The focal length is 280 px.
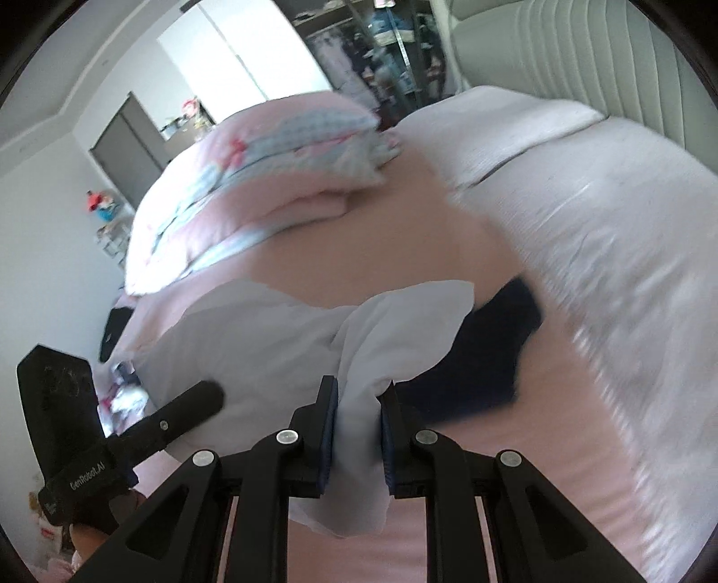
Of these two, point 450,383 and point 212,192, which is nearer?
point 450,383

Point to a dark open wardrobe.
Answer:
(382,50)

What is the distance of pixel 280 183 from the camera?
51.7cm

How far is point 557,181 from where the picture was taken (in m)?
0.275

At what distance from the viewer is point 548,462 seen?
156 mm

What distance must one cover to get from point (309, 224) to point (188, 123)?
1817mm

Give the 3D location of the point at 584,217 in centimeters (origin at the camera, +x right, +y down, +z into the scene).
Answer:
(26.3, -11.0, 22.6)

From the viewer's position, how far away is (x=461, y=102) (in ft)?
2.083

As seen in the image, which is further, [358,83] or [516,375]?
[358,83]

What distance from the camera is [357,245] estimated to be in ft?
1.549

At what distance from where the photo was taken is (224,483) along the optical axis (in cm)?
6.1

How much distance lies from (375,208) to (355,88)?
141.1 centimetres

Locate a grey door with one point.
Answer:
(129, 148)

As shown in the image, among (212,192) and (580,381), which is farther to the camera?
(212,192)

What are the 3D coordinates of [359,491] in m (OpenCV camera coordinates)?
(0.000, 0.072, 0.093)

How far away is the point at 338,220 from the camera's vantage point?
1.868 ft

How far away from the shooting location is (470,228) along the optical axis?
37.0cm

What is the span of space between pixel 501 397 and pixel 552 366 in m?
0.060

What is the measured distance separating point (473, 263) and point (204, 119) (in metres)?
2.026
